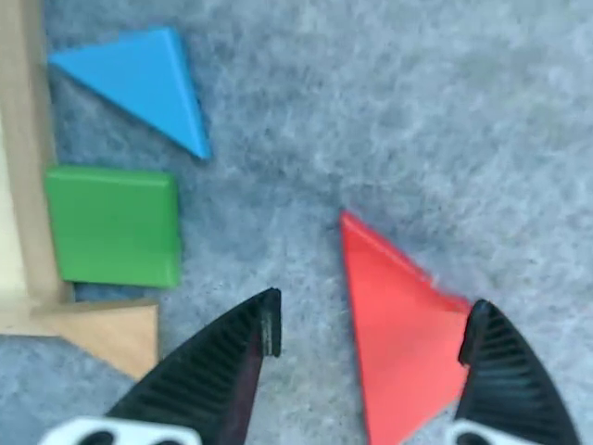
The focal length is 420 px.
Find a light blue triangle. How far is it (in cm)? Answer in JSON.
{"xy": [139, 80], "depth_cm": 11.3}
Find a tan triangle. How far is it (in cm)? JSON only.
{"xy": [107, 334], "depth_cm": 13.9}
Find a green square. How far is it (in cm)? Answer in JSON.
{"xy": [113, 223], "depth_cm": 12.7}
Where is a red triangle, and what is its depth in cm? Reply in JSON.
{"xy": [398, 325], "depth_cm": 14.2}
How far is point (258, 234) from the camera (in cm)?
13.3
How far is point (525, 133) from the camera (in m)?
0.121
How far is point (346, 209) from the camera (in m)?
0.130
